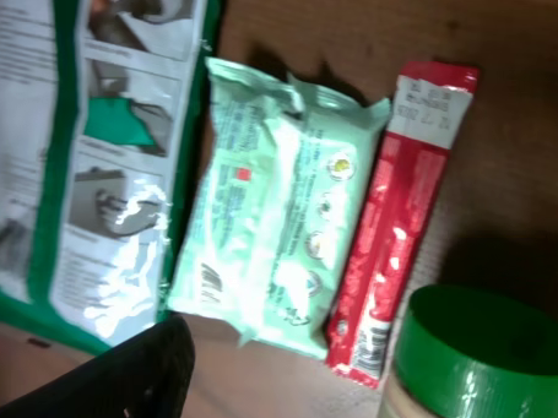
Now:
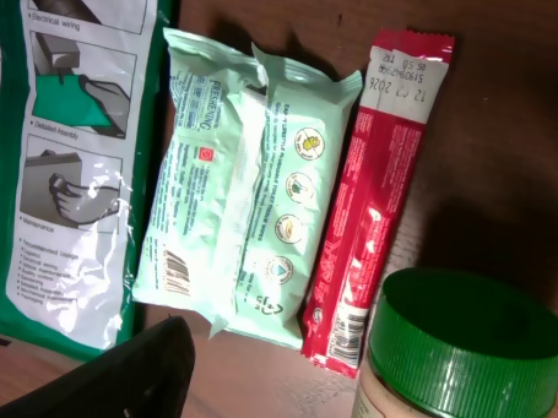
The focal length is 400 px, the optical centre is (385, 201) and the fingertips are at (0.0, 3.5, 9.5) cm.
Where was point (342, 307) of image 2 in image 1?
[366, 320]
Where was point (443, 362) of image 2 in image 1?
[467, 375]
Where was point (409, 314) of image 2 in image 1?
[434, 330]
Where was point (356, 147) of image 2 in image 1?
[383, 170]
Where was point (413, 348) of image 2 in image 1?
[438, 361]
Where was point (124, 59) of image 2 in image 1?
[168, 84]
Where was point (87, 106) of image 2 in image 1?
[133, 126]
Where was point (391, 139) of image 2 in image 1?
[417, 163]
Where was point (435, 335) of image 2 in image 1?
[460, 350]
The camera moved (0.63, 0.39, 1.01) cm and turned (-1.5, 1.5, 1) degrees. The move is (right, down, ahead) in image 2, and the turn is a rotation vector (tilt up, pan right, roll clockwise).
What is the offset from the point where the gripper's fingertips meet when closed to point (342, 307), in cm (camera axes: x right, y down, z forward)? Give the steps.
In image 1: (366, 320)
Lens distortion: small
Without the rotation = (366, 320) rotated by (1.5, -1.5, -1) degrees = (358, 309)
Disparity in x = 358 - 342 = 16 px
Pixels from centre = 358 - 385 = -27 px
Depth = (focal length × move right - pixels from centre × move ahead) / disparity = (400 × 0.63 - (-27) × 1.01) / 16 = (252 - (-27.27)) / 16 = 279.27 / 16 = 17.5 cm
Right of the camera = (x - centre x) × depth / focal length = (342 - 385) × 17.5 / 400 = -1.9 cm
Down from the camera = (y - centre y) × depth / focal length = (307 - 201) × 17.5 / 400 = 4.6 cm
Offset = (right, down, depth) - fingertips = (-1.9, 4.6, 17.5) - (0.0, 3.5, 9.5) = (-1.9, 1.1, 8.0) cm
Between the fingers? no
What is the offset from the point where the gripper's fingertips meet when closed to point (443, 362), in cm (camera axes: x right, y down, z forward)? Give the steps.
In image 1: (467, 375)
Lens distortion: small
Without the rotation = (467, 375) rotated by (1.5, -1.5, -1) degrees = (458, 361)
Disparity in x = 458 - 443 = 15 px
Pixels from centre = 458 - 385 = 73 px
Depth = (focal length × move right - pixels from centre × move ahead) / disparity = (400 × 0.63 - 73 × 1.01) / 15 = (252 - 73.73) / 15 = 178.27 / 15 = 11.9 cm
Right of the camera = (x - centre x) × depth / focal length = (443 - 385) × 11.9 / 400 = 1.7 cm
Down from the camera = (y - centre y) × depth / focal length = (362 - 201) × 11.9 / 400 = 4.8 cm
Offset = (right, down, depth) - fingertips = (1.7, 4.8, 11.9) - (0.0, 3.5, 9.5) = (1.7, 1.3, 2.4) cm
Between the fingers? no
